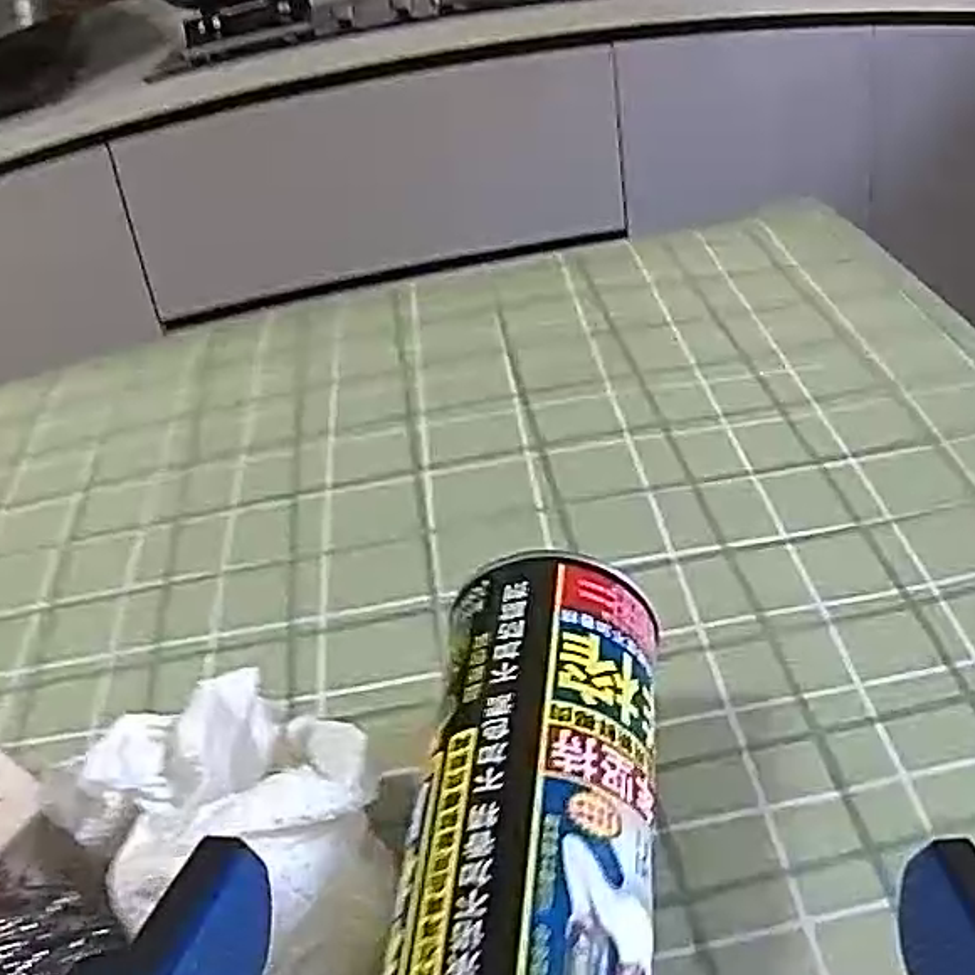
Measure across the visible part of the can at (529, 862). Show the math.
Physical size ≈ 4.5 cm
Opposite edges: (404, 860), (651, 864)
Apparent size = √((651 − 404)² + (864 − 860)²) = 247 px
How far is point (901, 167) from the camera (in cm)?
155.9
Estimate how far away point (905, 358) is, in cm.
38.5
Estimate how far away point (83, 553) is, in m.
0.337
